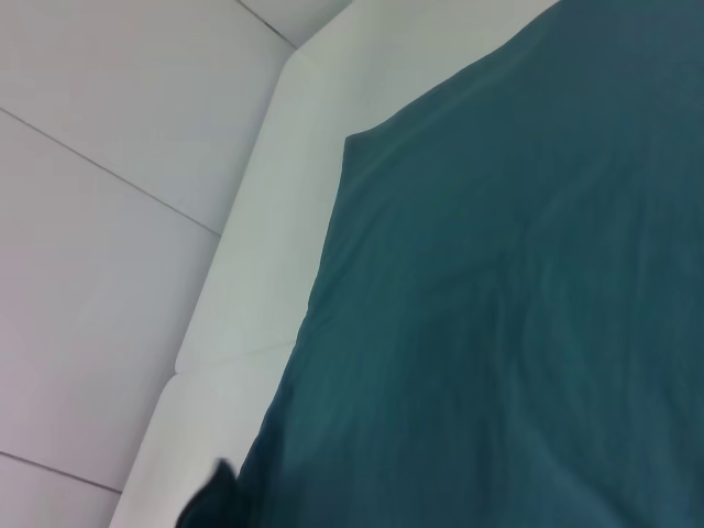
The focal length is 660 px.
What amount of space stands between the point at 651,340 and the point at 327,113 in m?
0.619

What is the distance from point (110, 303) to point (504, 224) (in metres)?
0.583

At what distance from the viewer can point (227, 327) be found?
0.813m

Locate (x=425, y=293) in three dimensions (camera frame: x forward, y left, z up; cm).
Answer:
(53.8, -5.3, -2.1)

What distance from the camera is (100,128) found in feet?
3.003

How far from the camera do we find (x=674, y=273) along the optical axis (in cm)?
37.2

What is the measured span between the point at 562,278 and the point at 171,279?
2.110ft

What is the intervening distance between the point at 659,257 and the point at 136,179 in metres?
0.740

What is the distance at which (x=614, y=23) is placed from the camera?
0.517 meters

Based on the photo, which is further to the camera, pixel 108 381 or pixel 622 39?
pixel 108 381

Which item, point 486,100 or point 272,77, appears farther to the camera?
point 272,77

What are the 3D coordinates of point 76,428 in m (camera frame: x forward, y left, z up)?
(0.831, 0.349, -0.200)

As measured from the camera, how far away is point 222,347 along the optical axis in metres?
0.797

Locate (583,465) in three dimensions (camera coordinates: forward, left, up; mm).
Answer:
(360, -120, -107)

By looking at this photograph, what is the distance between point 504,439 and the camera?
40.9 cm

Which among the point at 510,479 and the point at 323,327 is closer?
the point at 510,479

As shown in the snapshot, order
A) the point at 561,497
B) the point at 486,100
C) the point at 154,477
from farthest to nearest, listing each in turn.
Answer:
the point at 154,477 > the point at 486,100 > the point at 561,497

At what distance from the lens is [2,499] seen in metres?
0.769

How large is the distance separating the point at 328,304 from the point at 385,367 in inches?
5.32

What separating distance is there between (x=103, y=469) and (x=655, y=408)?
71.0 centimetres

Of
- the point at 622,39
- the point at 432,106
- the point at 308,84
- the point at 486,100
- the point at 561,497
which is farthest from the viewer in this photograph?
the point at 308,84

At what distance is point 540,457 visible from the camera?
0.383 meters

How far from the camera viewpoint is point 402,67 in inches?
30.73
